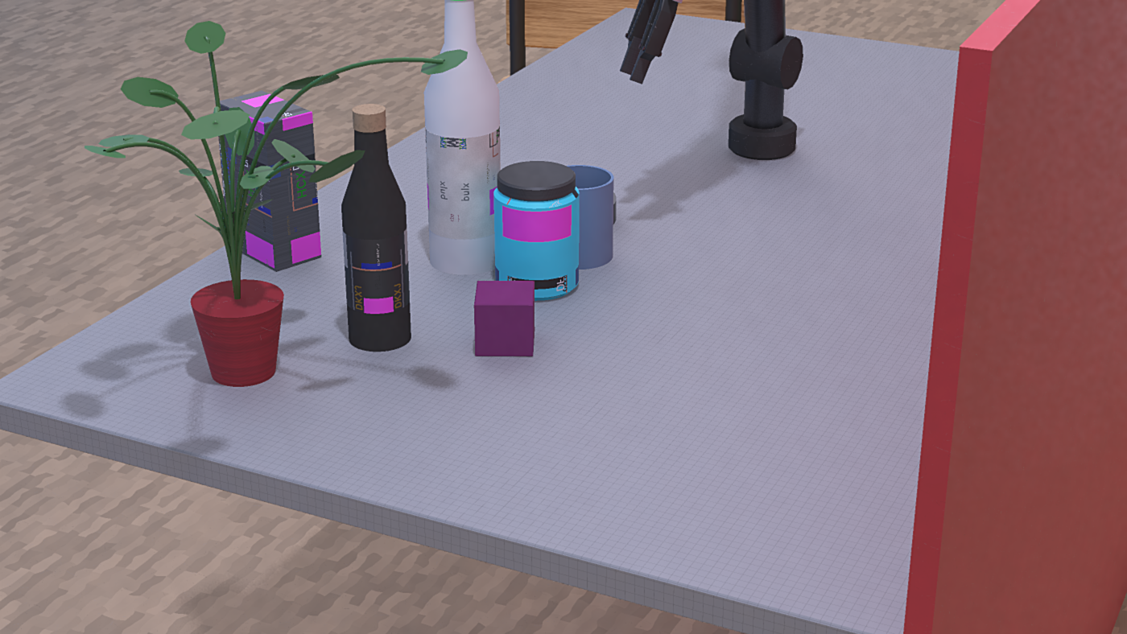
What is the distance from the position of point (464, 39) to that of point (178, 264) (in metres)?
1.948

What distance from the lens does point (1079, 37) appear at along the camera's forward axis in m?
1.348

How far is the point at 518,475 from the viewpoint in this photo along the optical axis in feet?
4.929

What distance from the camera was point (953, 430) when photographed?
119.5 centimetres

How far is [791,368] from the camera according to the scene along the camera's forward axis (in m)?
1.680

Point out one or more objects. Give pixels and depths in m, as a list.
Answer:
- box [291, 193]: 1.860 m
- cube [504, 319]: 1.684 m

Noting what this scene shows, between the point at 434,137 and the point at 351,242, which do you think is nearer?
the point at 351,242

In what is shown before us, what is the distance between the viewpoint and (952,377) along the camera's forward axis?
117.8 centimetres

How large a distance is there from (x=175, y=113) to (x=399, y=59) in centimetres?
309.5

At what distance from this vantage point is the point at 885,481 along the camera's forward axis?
1493mm

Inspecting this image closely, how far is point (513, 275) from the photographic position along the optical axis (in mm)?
1804

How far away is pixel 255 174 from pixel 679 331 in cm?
44.2

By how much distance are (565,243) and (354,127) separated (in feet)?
0.872

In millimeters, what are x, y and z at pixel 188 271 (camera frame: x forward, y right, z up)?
(1881, -390, 47)

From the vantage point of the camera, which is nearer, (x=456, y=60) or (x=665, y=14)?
(x=456, y=60)

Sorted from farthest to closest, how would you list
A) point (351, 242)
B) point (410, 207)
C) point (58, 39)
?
1. point (58, 39)
2. point (410, 207)
3. point (351, 242)

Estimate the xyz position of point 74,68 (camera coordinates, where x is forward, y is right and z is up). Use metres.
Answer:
(4.776, -1.292, 0.656)

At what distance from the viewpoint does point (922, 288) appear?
6.042 ft
